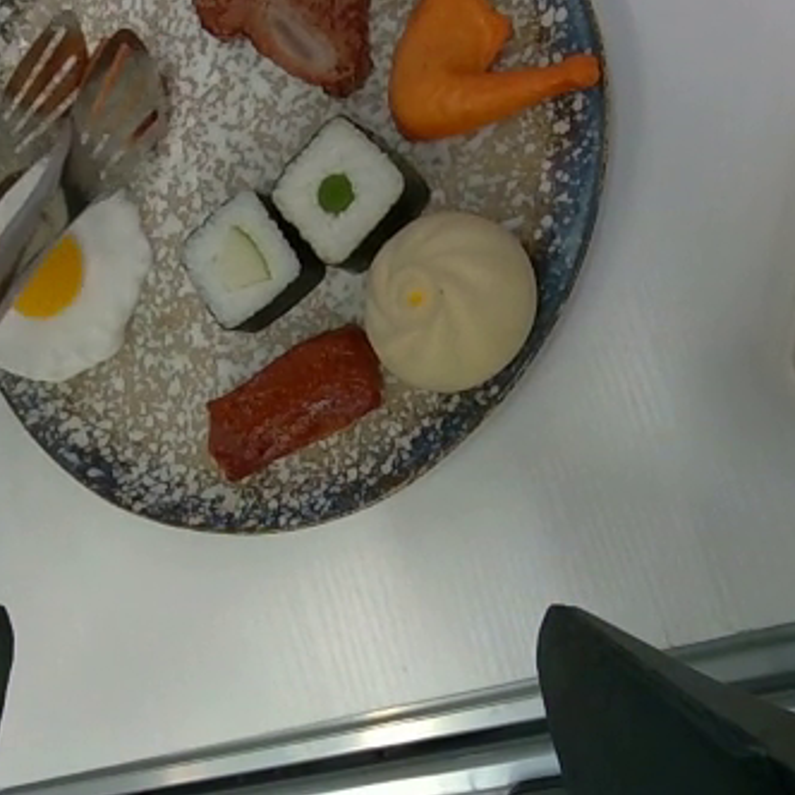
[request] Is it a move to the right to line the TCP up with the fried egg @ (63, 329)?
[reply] No.
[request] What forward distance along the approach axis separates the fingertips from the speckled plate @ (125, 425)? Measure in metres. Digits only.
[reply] 0.201
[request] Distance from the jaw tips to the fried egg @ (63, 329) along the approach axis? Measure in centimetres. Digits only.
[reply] 22.9
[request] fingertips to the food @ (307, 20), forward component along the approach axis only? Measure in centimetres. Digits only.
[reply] 27.1
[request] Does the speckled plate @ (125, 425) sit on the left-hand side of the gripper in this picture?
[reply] Yes.
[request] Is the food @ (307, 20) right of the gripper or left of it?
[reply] right
